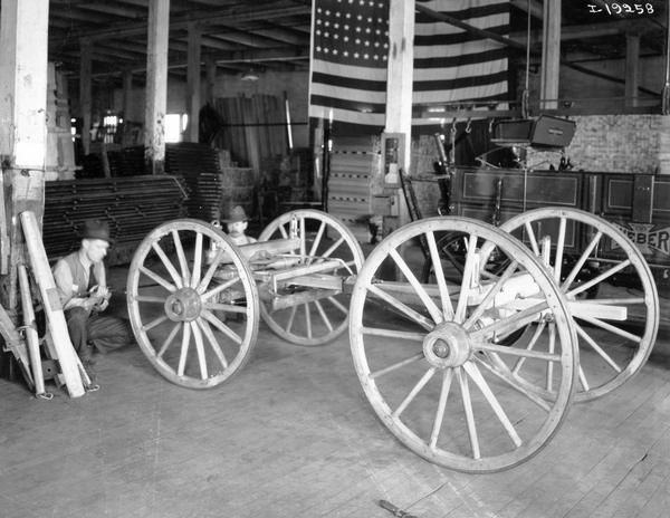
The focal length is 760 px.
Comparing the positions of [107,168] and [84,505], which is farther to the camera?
[107,168]

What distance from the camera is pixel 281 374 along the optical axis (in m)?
5.51

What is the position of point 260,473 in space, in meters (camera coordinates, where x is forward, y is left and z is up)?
(3.72, 0.36, -1.05)

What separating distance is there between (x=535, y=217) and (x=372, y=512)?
8.17ft

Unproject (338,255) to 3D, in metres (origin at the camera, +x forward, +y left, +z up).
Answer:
(12.03, -0.06, 0.06)

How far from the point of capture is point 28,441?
4090mm

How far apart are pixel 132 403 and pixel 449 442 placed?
2.00 metres

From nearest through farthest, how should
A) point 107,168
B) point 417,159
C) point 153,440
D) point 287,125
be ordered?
point 153,440
point 107,168
point 417,159
point 287,125

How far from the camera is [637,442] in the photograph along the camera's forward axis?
4.27 metres

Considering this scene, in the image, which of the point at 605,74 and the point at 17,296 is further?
the point at 605,74

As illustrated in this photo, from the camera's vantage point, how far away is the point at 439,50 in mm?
12250

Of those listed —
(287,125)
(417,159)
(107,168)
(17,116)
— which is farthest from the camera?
(287,125)

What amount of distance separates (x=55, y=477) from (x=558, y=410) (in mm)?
2384

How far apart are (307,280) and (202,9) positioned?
1140 cm

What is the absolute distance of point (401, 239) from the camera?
12.6 ft

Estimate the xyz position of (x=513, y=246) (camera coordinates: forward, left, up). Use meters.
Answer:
(3.48, -0.82, 0.06)

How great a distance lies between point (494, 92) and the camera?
41.2ft

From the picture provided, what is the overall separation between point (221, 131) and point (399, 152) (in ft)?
40.3

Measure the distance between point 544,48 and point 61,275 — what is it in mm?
9013

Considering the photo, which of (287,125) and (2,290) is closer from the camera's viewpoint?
(2,290)

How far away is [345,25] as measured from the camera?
338 inches

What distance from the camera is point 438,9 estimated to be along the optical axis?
38.8 feet

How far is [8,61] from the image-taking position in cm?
515
